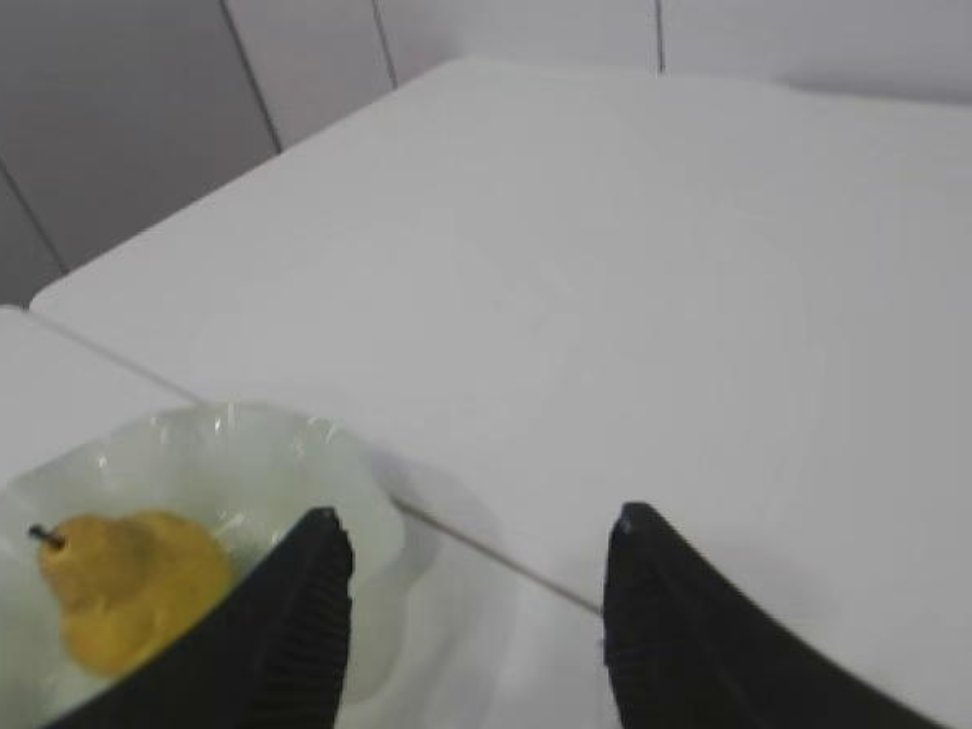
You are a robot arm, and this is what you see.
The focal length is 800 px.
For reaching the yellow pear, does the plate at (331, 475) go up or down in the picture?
Down
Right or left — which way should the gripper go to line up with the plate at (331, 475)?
Left
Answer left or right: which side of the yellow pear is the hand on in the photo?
Right
